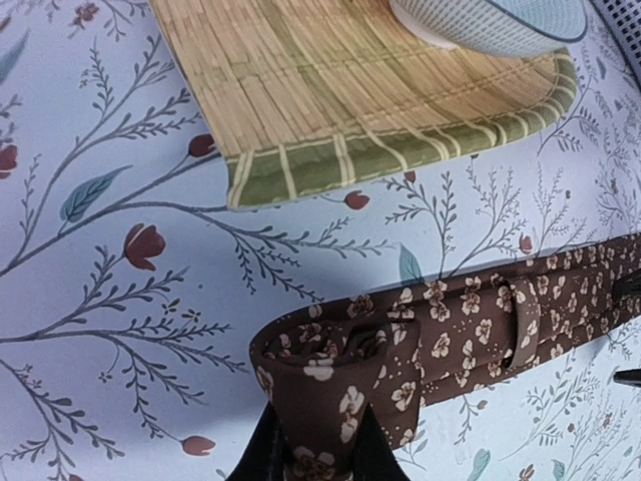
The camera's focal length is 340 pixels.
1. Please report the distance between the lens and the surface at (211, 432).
around 105 mm
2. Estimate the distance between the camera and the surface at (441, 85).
around 132 mm
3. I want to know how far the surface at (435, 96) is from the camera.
around 126 mm
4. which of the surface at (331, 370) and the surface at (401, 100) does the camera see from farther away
the surface at (401, 100)
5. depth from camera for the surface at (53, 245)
around 98 mm
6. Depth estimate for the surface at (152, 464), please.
around 97 mm
